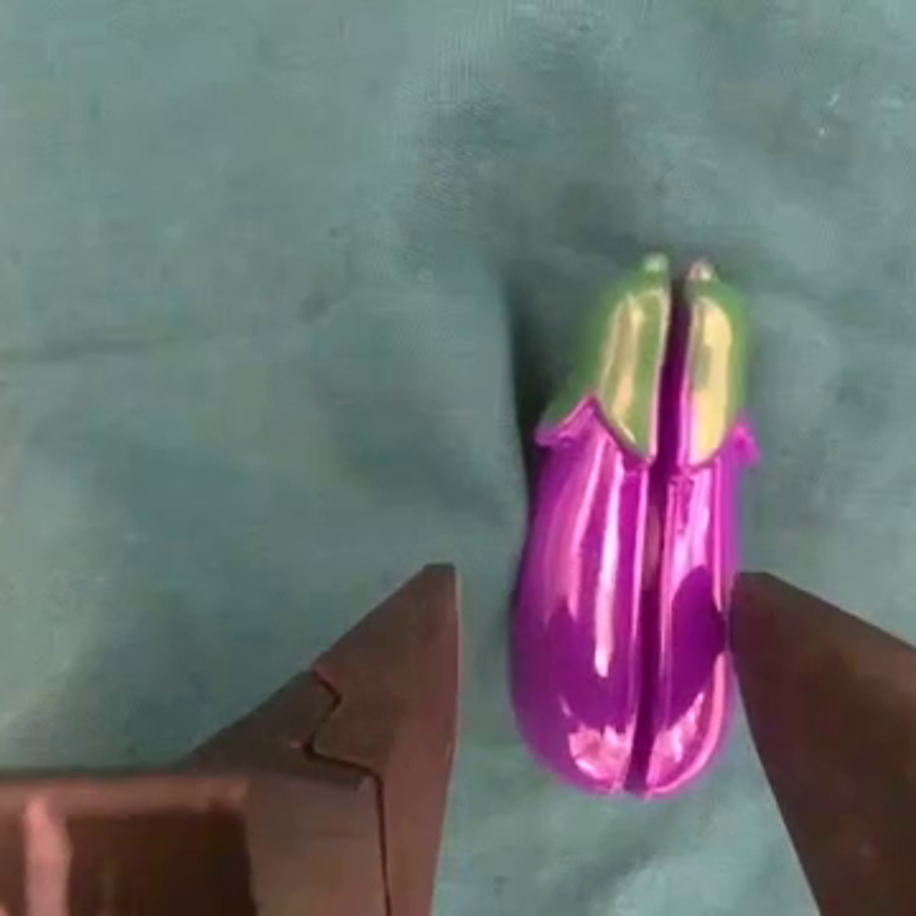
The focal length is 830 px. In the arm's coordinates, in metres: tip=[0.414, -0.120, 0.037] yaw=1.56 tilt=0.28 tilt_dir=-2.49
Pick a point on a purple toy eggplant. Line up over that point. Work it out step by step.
Purple toy eggplant: pixel (629, 611)
Where the gripper would land: (589, 599)
Offset right in the picture ≈ 0.005 m
Offset up in the picture ≈ -0.001 m
Picture right, in the arm's axes = (cos(yaw), sin(yaw)) = (cos(1.56), sin(1.56)) = (0.011, 1.000)
Picture up, in the arm's axes = (-sin(yaw), cos(yaw)) = (-1.000, 0.011)
Move = offset right × picture right + offset up × picture up = 0.005 × (0.011, 1.000) + (-0.001) × (-1.000, 0.011) = (0.001, 0.005) m
New position = tip + move = (0.414, -0.120) + (0.001, 0.005) = (0.415, -0.115) m
Distance to move = √(0.001² + 0.005²) = 0.005 m
Lined up before moving (within 0.02 m)? 0.005 < 0.02, so yes
